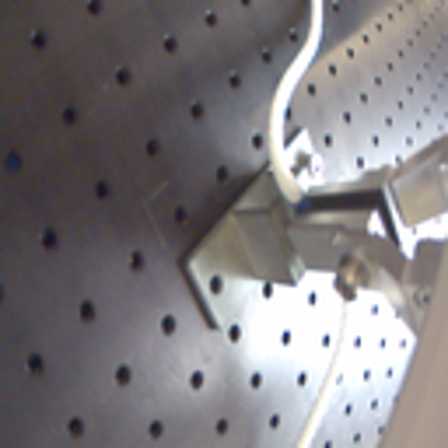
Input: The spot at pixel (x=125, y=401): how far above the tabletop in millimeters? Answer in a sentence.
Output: Its height is 0 mm.
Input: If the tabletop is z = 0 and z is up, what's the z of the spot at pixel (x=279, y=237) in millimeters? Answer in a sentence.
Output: Its height is 28 mm.
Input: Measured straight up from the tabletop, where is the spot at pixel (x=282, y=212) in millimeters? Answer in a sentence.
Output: It's 29 mm up.
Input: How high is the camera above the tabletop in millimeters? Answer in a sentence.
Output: The camera is at 135 mm.
